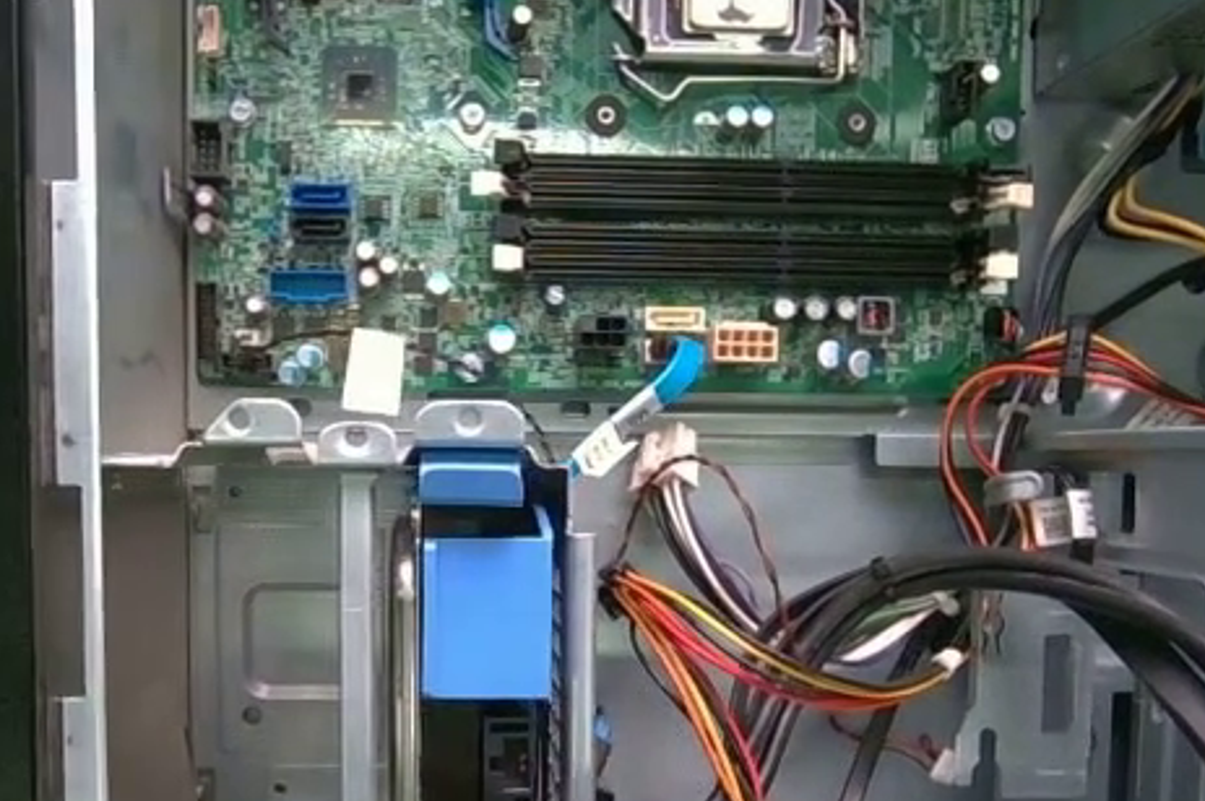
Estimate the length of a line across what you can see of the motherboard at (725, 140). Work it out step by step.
Actual size ≈ 24.3 cm
Endpoints: (193, 140), (1016, 140)
Size in the image = 1016 − 193 = 823 px
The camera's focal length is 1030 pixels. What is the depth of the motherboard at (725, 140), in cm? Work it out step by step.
Depth = focal length × actual size / size in the image = 1030 × 24.3 / 823 = 30.4 cm
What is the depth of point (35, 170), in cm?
14.8
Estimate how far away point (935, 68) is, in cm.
30.6
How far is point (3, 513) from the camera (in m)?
0.147
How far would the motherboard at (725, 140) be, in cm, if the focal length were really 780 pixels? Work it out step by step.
Depth = focal length × actual size / size in the image = 780 × 24.3 / 823 = 23.0 cm
